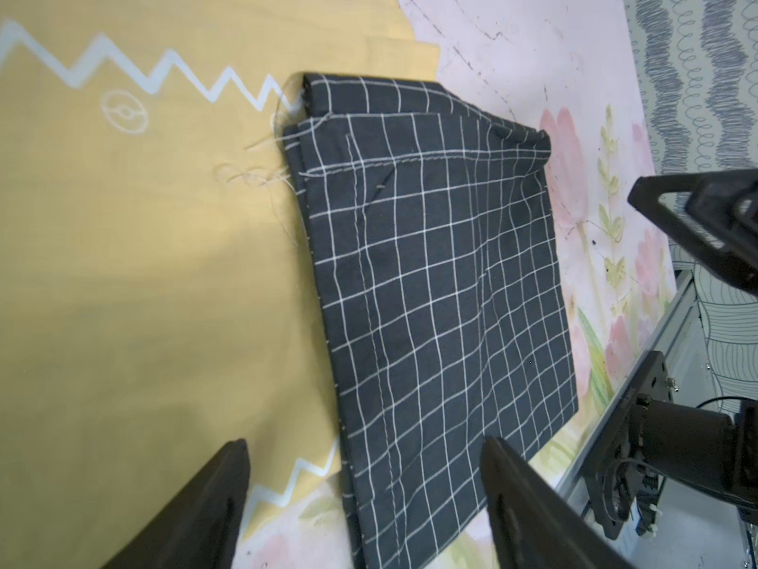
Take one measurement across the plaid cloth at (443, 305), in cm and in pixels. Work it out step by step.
Physical size ≈ 21.8 cm
Endpoints: (406, 81), (477, 511)
Apparent size = √((477 − 406)² + (511 − 81)²) = 436 px
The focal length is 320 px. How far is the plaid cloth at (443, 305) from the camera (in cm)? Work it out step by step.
Depth = focal length × physical size / apparent size = 320 × 21.8 / 436 = 16.0 cm
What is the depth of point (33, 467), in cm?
8.8
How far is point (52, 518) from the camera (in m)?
0.090
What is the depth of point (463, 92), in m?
0.201
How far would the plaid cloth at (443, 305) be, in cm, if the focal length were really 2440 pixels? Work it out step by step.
Depth = focal length × physical size / apparent size = 2440 × 21.8 / 436 = 122.0 cm
